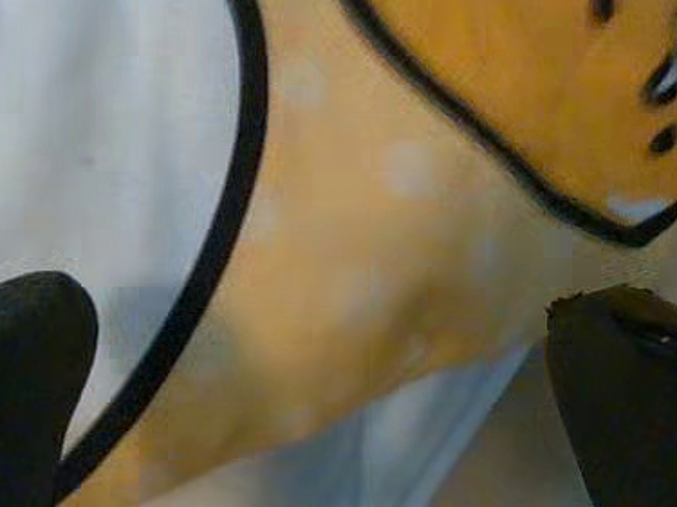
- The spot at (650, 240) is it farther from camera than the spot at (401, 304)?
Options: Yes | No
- Yes
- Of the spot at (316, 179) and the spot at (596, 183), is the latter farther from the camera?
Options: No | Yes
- Yes
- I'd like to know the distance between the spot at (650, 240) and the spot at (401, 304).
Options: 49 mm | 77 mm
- 77 mm
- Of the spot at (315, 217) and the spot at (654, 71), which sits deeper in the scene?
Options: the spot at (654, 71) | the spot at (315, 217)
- the spot at (654, 71)
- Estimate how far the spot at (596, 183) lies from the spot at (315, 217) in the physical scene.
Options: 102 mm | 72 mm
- 72 mm
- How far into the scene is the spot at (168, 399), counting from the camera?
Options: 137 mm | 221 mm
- 137 mm
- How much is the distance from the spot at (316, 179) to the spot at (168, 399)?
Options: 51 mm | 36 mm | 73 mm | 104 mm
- 51 mm
